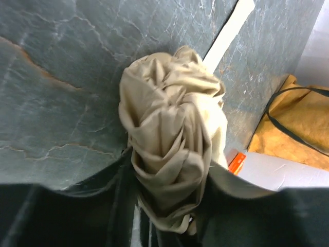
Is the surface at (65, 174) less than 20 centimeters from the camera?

yep

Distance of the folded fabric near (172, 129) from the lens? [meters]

0.099 meters

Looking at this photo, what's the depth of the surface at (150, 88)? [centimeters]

10.7 centimeters

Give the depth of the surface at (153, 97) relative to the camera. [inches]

4.2 inches

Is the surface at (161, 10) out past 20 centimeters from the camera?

nope

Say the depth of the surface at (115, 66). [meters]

0.111 meters

